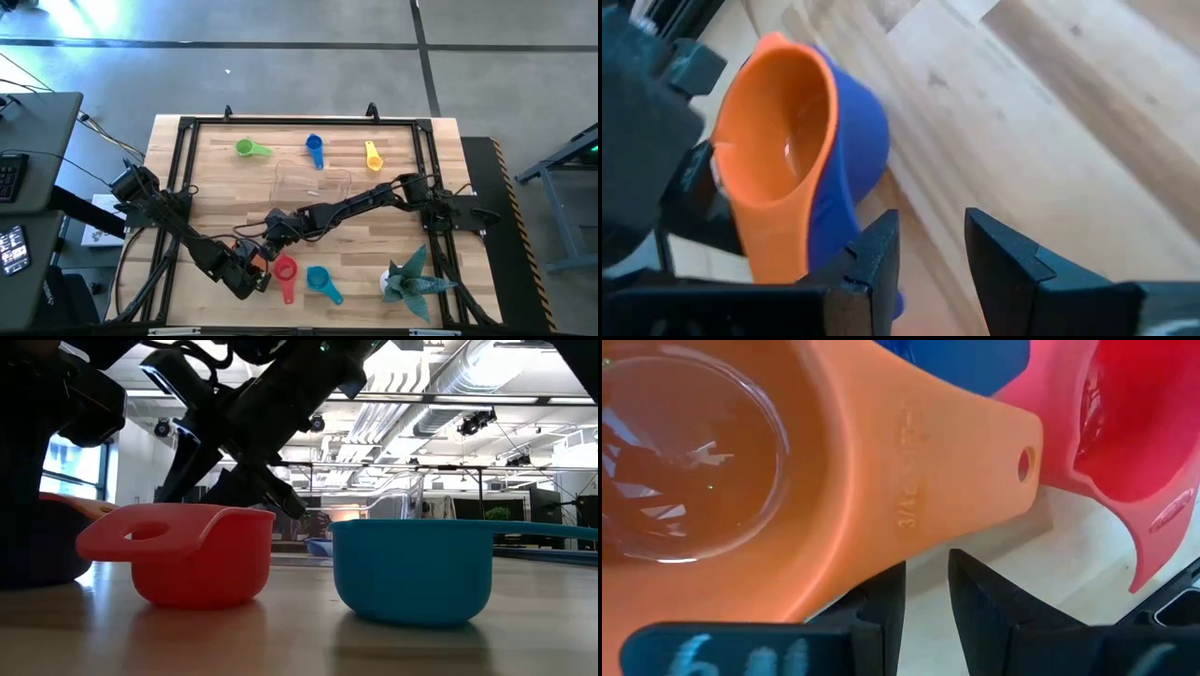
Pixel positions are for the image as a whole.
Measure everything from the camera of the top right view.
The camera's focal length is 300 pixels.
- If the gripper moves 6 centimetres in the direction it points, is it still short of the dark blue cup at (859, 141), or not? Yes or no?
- No
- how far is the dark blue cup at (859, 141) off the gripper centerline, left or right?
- Close to 0.032 metres left.
